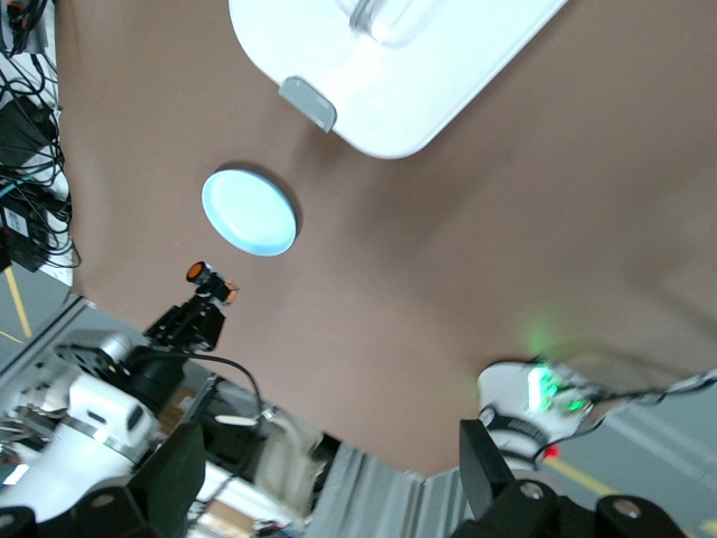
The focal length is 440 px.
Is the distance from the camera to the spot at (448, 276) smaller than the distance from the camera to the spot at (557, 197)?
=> No.
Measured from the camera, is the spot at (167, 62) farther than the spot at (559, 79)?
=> Yes.
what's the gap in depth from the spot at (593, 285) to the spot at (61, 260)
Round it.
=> 0.46 m.
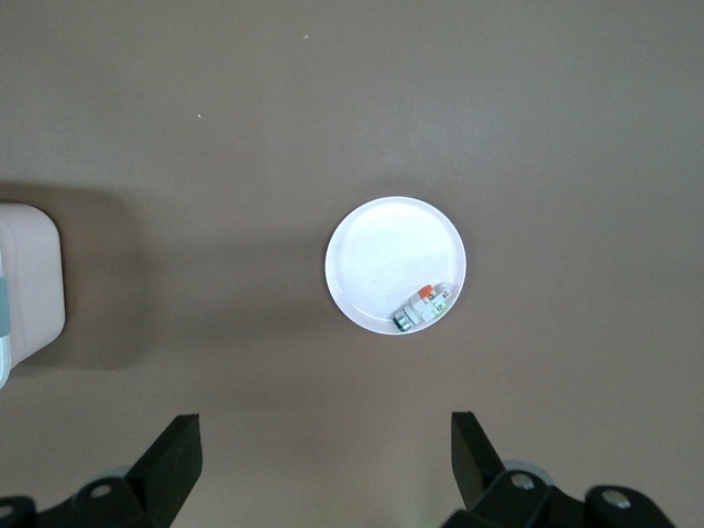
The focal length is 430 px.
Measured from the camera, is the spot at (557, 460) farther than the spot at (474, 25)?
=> Yes.
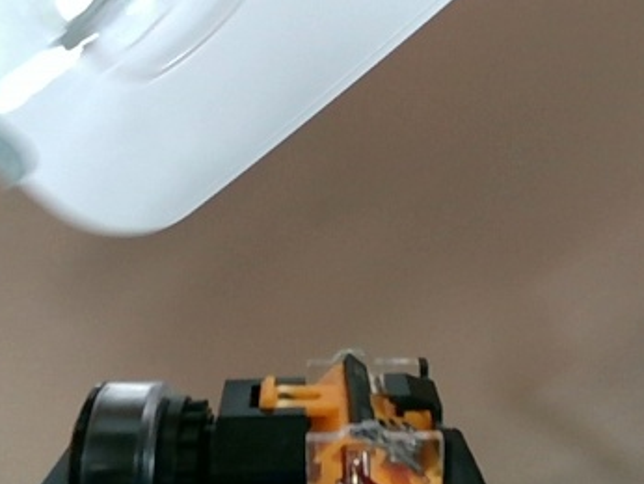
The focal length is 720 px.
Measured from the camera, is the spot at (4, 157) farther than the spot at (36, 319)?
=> No.
